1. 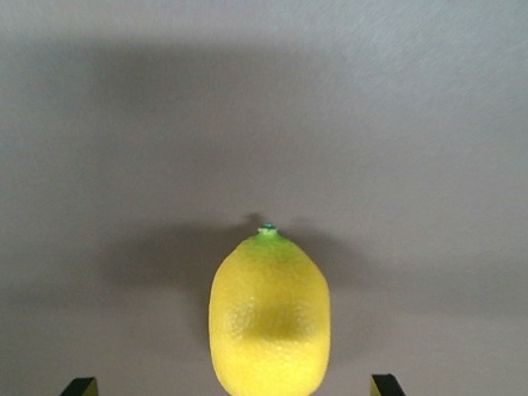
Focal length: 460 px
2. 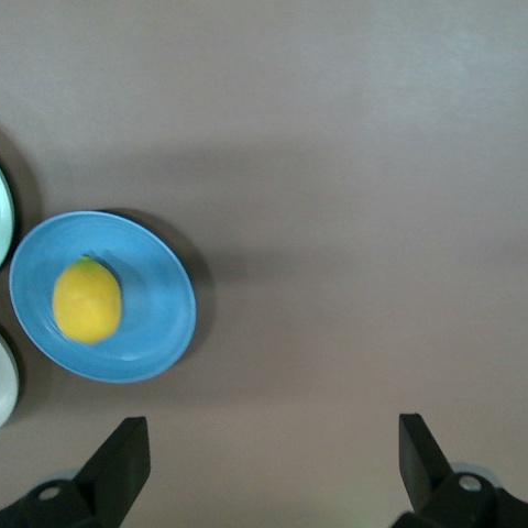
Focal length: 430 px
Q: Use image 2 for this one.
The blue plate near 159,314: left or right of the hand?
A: left
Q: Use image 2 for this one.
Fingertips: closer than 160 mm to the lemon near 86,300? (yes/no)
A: no
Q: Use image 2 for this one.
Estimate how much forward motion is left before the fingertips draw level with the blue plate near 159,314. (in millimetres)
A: ~306 mm
